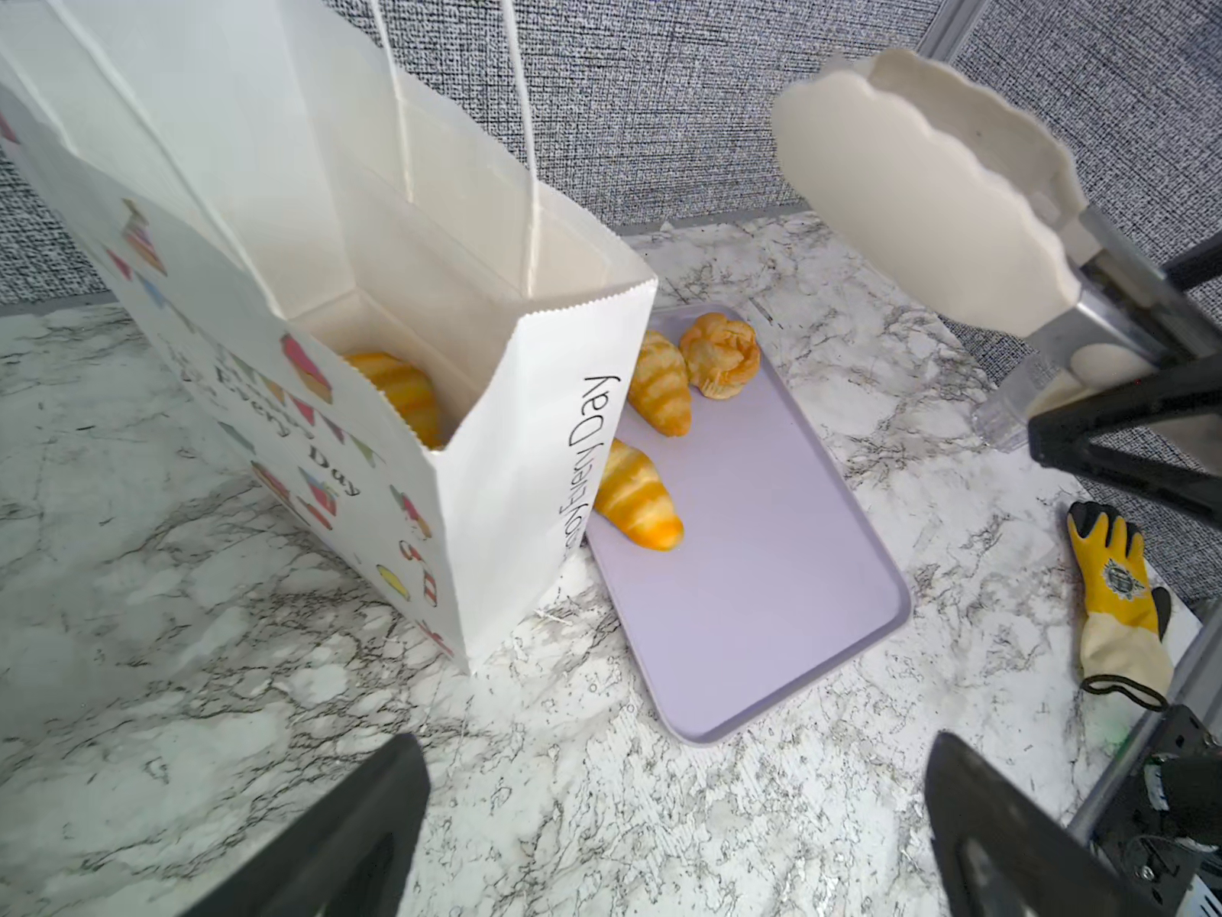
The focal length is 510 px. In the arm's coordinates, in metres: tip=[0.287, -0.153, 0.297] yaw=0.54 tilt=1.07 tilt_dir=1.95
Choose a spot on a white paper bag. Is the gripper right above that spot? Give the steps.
White paper bag: pixel (300, 215)
Going straight down, the gripper lands at: (536, 810)
Gap right in the picture ≈ -0.176 m
Gap up in the picture ≈ 0.256 m
Picture right, in the arm's axes = (cos(yaw), sin(yaw)) = (cos(0.54), sin(0.54)) = (0.858, 0.514)
Picture up, in the arm's axes = (-sin(yaw), cos(yaw)) = (-0.514, 0.858)
Move = gap right * picture right + gap up * picture up = -0.176 * (0.858, 0.514) + 0.256 * (-0.514, 0.858) = (-0.283, 0.129) m
Goal = tip + move = (0.287, -0.153) + (-0.283, 0.129) = (0.004, -0.024) m
Distance to move = sqrt((-0.283)^2 + 0.129^2) = 0.311 m
Lined up (within 0.02 m)? 0.311 >= 0.02, so no
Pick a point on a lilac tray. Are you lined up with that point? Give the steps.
Lilac tray: pixel (779, 590)
Going straight down, the gripper lands at: (536, 810)
Gap right in the picture ≈ 0.189 m
Gap up in the picture ≈ 0.155 m
Picture right, in the arm's axes = (cos(yaw), sin(yaw)) = (cos(0.54), sin(0.54)) = (0.858, 0.514)
Picture up, in the arm's axes = (-sin(yaw), cos(yaw)) = (-0.514, 0.858)
Move = gap right * picture right + gap up * picture up = 0.189 * (0.858, 0.514) + 0.155 * (-0.514, 0.858) = (0.082, 0.230) m
Goal = tip + move = (0.287, -0.153) + (0.082, 0.230) = (0.369, 0.077) m
Distance to move = sqrt(0.082^2 + 0.230^2) = 0.244 m
Lined up (within 0.02 m)? 0.244 >= 0.02, so no
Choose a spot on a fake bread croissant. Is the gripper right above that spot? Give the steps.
Fake bread croissant: pixel (636, 504)
Going straight down, the gripper lands at: (536, 810)
Gap right in the picture ≈ 0.051 m
Gap up in the picture ≈ 0.197 m
Picture right, in the arm's axes = (cos(yaw), sin(yaw)) = (cos(0.54), sin(0.54)) = (0.858, 0.514)
Picture up, in the arm's axes = (-sin(yaw), cos(yaw)) = (-0.514, 0.858)
Move = gap right * picture right + gap up * picture up = 0.051 * (0.858, 0.514) + 0.197 * (-0.514, 0.858) = (-0.058, 0.195) m
Goal = tip + move = (0.287, -0.153) + (-0.058, 0.195) = (0.229, 0.042) m
Distance to move = sqrt((-0.058)^2 + 0.195^2) = 0.203 m
Lined up (within 0.02 m)? 0.203 >= 0.02, so no
